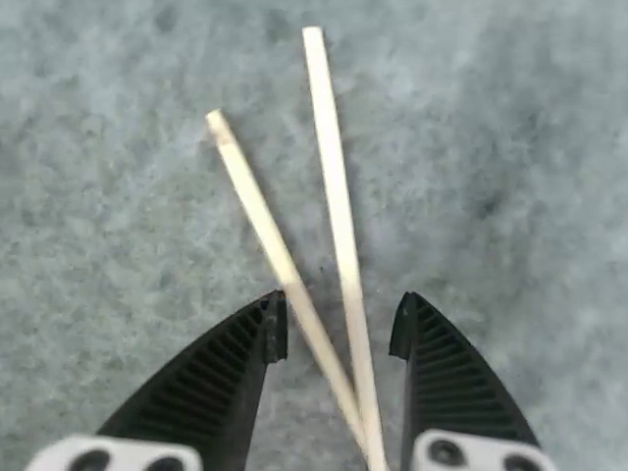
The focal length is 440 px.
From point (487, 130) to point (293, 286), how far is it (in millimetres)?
70

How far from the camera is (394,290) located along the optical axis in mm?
136

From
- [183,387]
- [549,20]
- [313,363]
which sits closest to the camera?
[183,387]

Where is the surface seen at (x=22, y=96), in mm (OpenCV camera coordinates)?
(-71, -33, 104)

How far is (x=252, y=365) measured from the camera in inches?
4.16

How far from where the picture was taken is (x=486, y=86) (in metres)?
0.119

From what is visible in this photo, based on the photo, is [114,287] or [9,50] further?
[114,287]

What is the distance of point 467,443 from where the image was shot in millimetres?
74

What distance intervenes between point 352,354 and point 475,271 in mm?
46

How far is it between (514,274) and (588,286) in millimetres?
27

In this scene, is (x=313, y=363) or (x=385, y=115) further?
(x=313, y=363)

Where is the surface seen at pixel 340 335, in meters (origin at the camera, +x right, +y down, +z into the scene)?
(0.006, 0.031, 0.138)

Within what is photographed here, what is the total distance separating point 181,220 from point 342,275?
4.7cm

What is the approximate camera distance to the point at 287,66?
110 millimetres

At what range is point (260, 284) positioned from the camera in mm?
128

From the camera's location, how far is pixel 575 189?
134mm

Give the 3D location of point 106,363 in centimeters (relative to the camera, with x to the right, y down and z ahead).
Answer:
(-6.3, 3.7, 13.0)

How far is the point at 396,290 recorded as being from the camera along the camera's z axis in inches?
5.36

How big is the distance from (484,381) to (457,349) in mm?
11

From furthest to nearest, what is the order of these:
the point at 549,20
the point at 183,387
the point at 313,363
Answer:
the point at 313,363
the point at 549,20
the point at 183,387

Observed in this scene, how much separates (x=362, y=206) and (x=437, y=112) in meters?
0.032

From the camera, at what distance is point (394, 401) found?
0.150 metres
